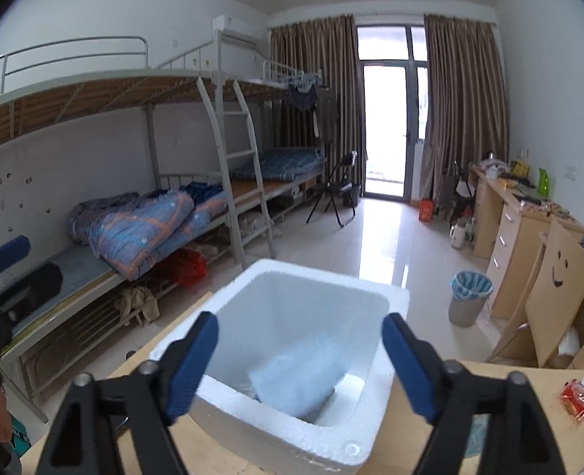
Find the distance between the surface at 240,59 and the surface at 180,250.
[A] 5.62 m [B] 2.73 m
B
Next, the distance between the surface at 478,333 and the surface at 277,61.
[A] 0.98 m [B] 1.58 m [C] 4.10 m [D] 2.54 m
C
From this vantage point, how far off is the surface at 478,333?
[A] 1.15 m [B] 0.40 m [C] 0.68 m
A
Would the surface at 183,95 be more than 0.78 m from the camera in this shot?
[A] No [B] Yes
B
